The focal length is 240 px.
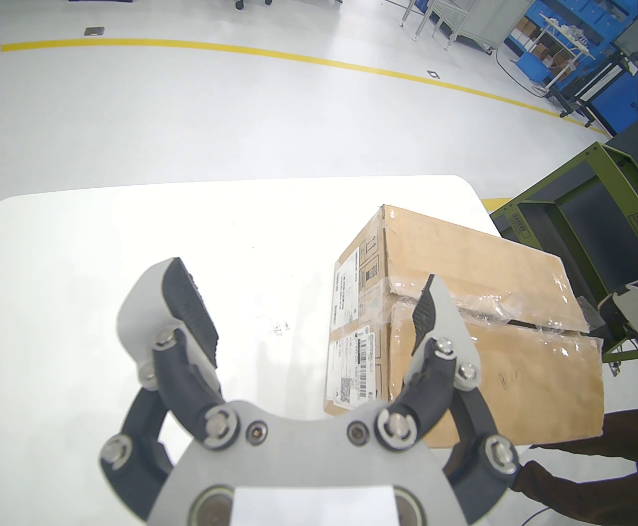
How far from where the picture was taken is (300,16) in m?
2.122

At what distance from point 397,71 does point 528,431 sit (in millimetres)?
2823

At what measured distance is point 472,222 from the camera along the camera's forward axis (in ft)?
1.851

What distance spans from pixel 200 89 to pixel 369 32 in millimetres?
2140

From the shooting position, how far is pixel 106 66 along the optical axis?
4.149 ft

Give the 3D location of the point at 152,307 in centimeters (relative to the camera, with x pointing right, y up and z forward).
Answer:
(-5.3, -1.4, 7.7)

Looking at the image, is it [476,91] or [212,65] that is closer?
[212,65]

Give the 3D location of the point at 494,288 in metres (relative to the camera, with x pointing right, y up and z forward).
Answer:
(0.218, -0.028, 0.274)

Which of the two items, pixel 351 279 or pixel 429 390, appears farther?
pixel 351 279

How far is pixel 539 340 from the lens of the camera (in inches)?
10.25

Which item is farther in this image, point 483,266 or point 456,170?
point 456,170

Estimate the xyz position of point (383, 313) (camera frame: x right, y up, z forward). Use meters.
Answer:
(0.070, -0.046, 0.228)

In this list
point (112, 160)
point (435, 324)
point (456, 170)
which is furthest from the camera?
point (456, 170)

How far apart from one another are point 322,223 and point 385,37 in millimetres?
3195

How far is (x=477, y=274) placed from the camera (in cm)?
27.6

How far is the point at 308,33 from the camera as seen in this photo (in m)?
2.014

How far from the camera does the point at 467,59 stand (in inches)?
111.34

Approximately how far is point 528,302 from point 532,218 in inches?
37.95

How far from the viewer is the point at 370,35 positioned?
2335mm

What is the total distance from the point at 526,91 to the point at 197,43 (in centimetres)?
421.1

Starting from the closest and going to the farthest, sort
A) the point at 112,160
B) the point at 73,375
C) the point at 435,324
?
the point at 435,324 < the point at 73,375 < the point at 112,160

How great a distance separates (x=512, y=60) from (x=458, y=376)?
576.3 cm

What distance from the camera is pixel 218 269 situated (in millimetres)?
366
